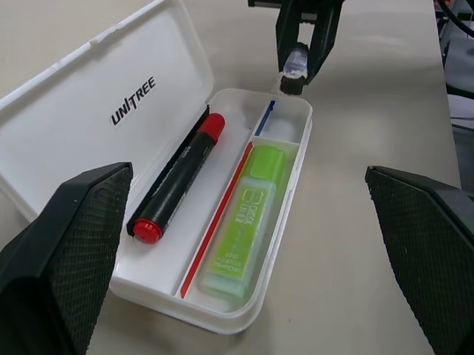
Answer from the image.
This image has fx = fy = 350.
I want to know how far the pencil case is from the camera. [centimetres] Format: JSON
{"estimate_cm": 17.6}
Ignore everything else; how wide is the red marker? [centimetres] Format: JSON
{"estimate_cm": 1.7}
